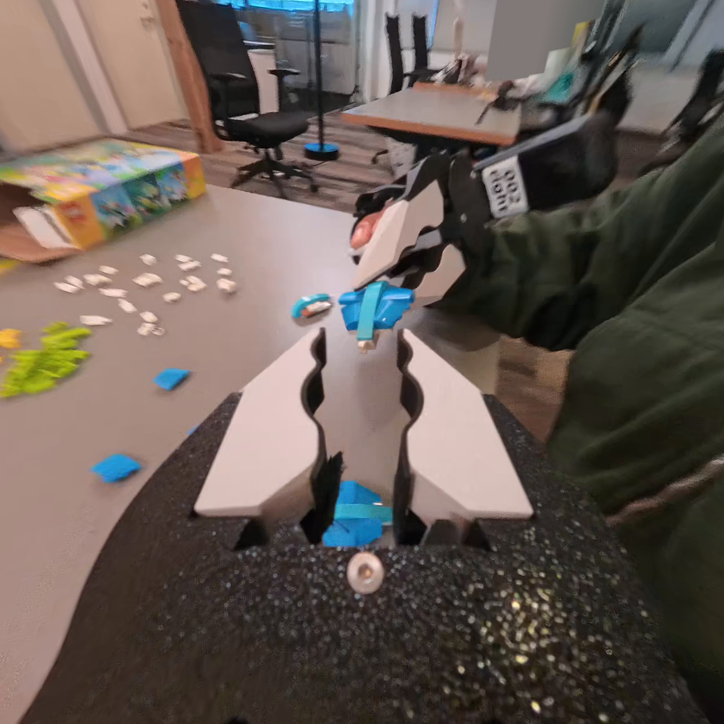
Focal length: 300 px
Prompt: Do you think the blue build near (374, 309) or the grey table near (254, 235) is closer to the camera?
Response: the blue build

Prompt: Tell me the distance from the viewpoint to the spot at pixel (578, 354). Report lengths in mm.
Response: about 261 mm

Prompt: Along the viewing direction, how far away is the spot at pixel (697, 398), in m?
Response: about 0.160 m

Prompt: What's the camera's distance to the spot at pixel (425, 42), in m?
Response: about 3.183 m

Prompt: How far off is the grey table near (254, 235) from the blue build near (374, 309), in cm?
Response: about 40.0 cm

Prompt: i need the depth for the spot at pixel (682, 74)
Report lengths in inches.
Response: about 149.4 in

